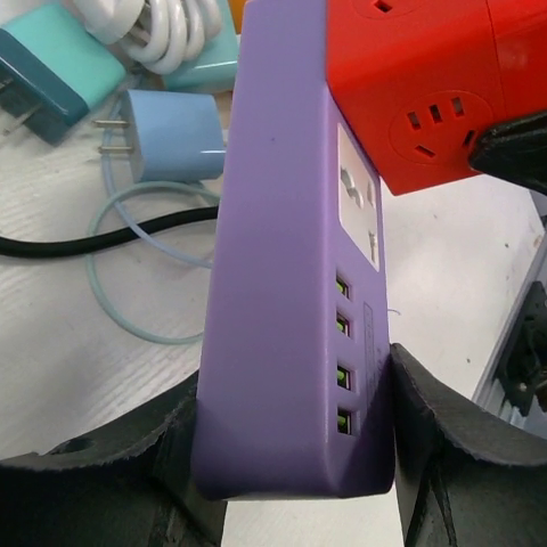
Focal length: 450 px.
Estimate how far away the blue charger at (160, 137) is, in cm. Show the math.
Physical span ~ 4.2 cm
Edge pixels: (160, 91), (160, 180)
Apparent span = 180 - 91 = 89 px
Depth = focal length * physical span / apparent span = 450 * 4.2 / 89 = 21.2 cm
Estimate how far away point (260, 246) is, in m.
0.107
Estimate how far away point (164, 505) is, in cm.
7.4
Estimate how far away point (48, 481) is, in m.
0.044
